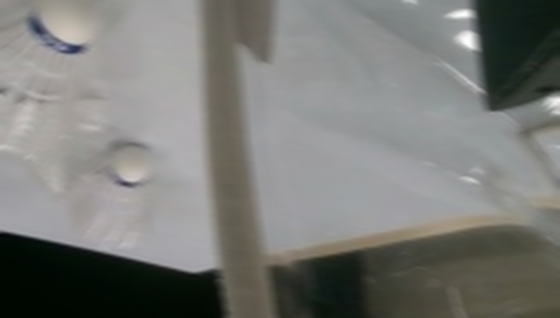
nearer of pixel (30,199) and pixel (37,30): pixel (37,30)
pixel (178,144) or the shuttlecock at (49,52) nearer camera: shuttlecock at (49,52)
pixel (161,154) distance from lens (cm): 38.2
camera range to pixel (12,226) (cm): 56.5
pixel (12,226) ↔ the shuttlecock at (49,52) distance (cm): 40.9
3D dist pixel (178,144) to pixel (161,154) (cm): 2.5
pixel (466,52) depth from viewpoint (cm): 25.2
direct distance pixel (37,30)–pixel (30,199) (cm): 31.9
